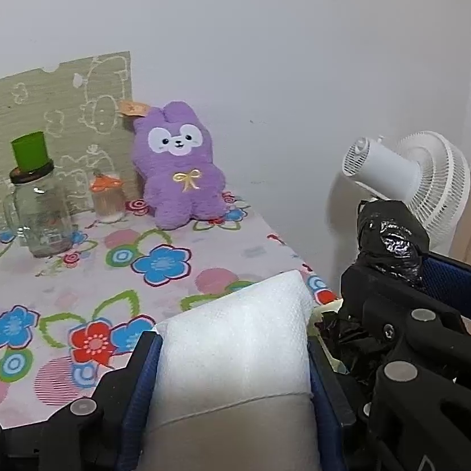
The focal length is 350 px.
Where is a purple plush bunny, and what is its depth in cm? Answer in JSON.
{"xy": [173, 152], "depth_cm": 53.1}
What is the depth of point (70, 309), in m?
0.397
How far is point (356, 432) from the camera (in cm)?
6.3
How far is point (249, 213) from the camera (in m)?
0.583
